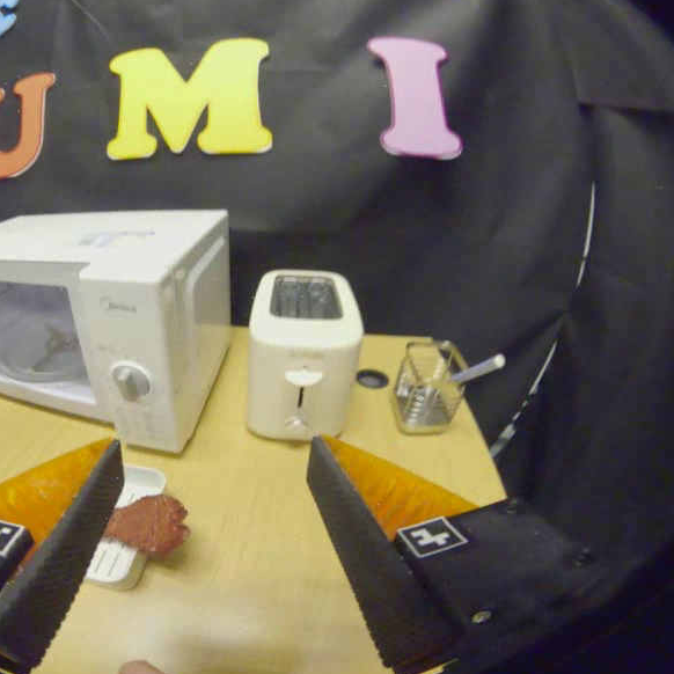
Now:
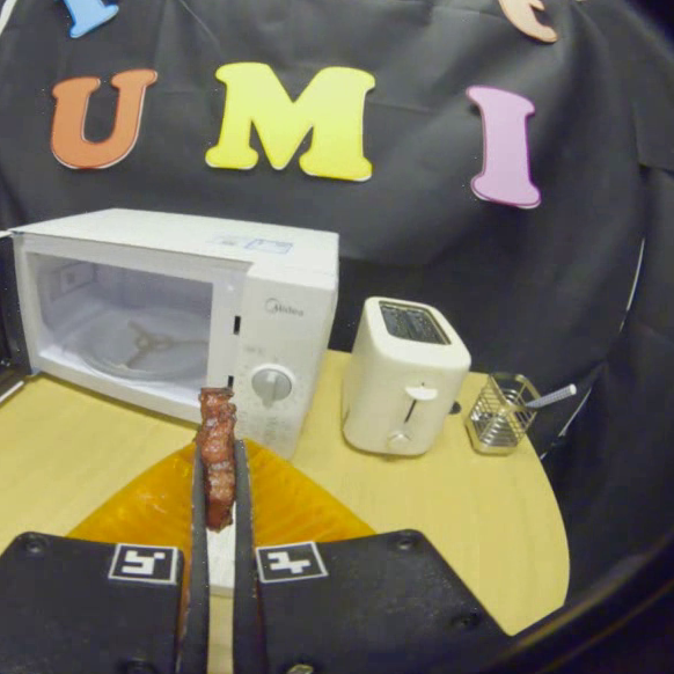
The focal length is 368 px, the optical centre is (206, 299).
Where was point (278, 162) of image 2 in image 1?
[177, 145]
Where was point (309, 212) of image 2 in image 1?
[214, 191]
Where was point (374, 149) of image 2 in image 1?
[273, 118]
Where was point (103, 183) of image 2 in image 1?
[19, 190]
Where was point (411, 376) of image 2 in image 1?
[291, 359]
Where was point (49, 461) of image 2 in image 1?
out of view
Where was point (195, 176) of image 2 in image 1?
[101, 171]
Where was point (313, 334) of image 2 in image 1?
[151, 328]
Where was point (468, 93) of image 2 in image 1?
[370, 46]
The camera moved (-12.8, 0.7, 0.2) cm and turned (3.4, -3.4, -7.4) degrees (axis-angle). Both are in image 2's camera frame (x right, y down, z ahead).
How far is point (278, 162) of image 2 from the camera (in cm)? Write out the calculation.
Same point in image 1: (177, 145)
Lens distortion: too large to triangulate
Depth ≈ 70.7 cm
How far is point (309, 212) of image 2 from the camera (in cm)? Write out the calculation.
Same point in image 1: (214, 191)
Lens distortion: too large to triangulate
Depth ≈ 71.7 cm
